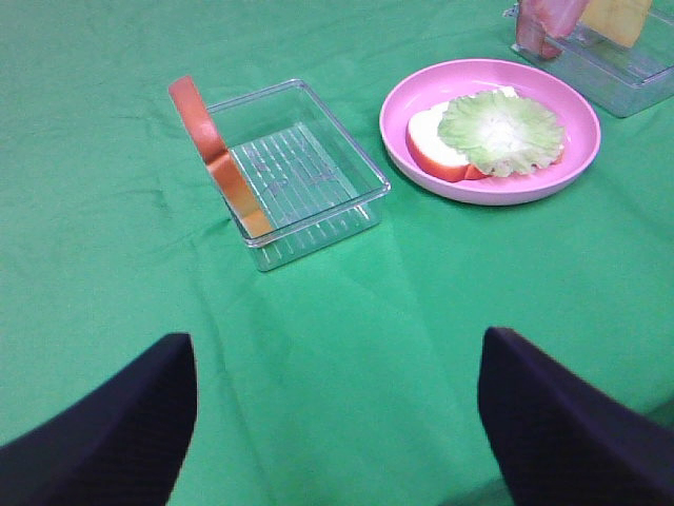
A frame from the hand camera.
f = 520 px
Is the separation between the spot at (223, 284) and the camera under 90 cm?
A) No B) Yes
B
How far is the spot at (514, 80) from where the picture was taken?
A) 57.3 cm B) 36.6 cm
A
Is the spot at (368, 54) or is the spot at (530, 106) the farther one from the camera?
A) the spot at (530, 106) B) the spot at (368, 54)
B
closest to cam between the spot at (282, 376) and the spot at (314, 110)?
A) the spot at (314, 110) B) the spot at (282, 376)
B
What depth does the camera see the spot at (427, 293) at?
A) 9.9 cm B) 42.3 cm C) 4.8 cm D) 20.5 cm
B
